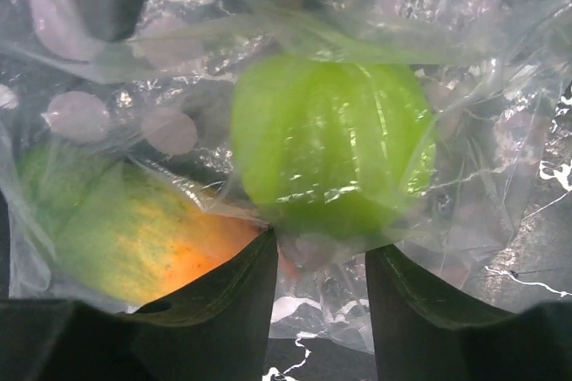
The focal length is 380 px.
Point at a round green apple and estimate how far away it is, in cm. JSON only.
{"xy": [333, 138], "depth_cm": 12.3}
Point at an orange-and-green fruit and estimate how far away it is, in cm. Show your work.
Location: (115, 227)
Opposite edges: (94, 288), (150, 173)
Apparent size = √((150 − 94)² + (288 − 173)²) = 128 px
True size ≈ 6.1 cm
Distance = focal length × true size / apparent size = 380 × 6.1 / 128 = 18.1 cm
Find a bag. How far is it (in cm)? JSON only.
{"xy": [205, 109], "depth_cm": 18.0}
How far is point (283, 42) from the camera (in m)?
0.170
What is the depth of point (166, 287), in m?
0.167
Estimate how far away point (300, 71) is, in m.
0.128
